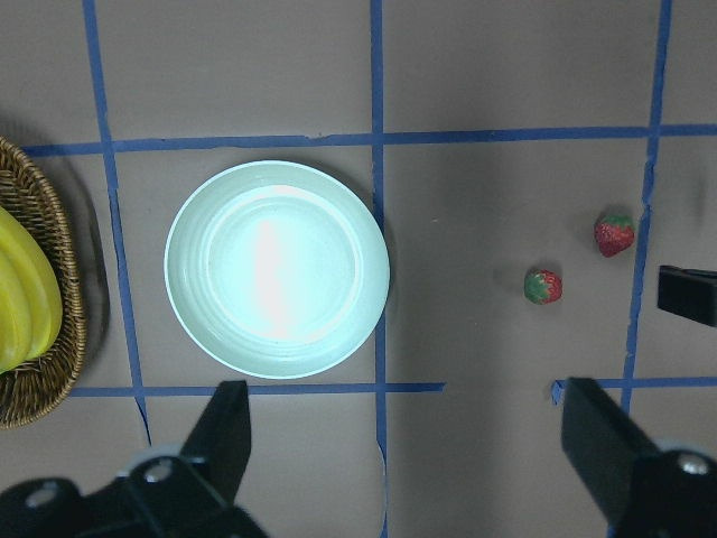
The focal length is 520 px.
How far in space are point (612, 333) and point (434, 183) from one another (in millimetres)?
222

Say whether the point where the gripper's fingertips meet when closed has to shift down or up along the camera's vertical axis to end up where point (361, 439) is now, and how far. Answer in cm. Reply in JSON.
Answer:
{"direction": "down", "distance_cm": 13.4}

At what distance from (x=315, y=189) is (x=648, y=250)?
11.97 inches

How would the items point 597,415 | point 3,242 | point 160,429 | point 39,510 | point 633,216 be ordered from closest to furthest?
point 39,510
point 597,415
point 3,242
point 633,216
point 160,429

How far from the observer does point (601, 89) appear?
17.34 inches

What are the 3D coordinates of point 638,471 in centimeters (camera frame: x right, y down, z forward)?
(5.6, 4.2, 10.7)

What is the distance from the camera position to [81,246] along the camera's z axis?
47.7 centimetres

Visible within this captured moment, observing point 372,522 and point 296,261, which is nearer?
point 296,261

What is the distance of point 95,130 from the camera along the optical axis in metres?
0.452

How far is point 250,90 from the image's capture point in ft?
1.453

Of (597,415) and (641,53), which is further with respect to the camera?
(641,53)

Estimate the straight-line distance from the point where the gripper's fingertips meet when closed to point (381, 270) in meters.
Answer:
0.304

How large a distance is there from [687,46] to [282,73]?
337 millimetres

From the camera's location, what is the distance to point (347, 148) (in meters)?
0.454

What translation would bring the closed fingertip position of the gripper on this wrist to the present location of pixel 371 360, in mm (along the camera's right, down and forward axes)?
(-8, 51, 342)

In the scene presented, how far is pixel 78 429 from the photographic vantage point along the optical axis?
52.3cm

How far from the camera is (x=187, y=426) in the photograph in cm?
52.1

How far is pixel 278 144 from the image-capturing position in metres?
0.453

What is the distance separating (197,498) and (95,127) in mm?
444

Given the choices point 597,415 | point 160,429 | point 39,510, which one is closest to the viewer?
point 39,510

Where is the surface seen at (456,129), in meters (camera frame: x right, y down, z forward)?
(0.076, -0.118, 0.449)

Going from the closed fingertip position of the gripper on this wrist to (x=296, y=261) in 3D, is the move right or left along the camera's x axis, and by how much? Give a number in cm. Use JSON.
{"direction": "left", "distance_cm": 7.5}

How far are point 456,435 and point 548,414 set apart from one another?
0.092 m

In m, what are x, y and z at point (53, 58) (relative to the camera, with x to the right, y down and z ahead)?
(-0.264, -0.175, 0.438)

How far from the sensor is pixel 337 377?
50.6cm

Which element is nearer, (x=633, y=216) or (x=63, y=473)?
(x=633, y=216)

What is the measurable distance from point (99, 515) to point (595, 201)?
45.7 centimetres
